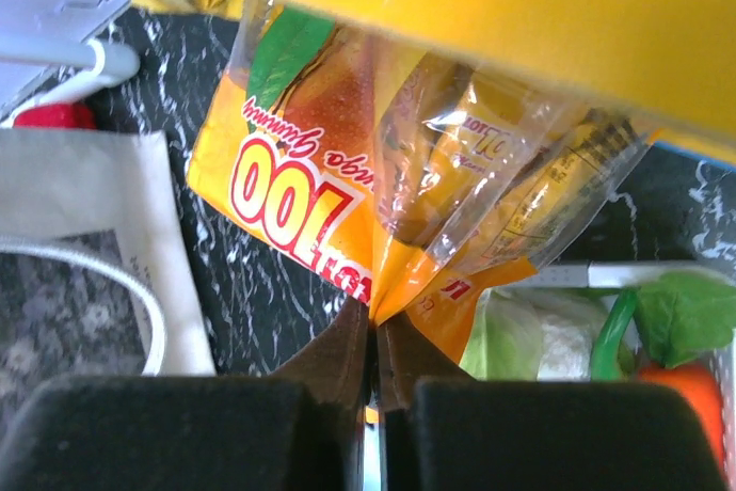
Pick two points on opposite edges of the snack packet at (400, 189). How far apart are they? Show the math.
True size ≈ 12.5 cm
Endpoints: (206, 122), (565, 247)
Apparent size = √((565 − 206)² + (247 − 122)²) = 380 px
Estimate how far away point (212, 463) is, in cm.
3.0
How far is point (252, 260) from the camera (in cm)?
46.8
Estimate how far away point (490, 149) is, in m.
0.119
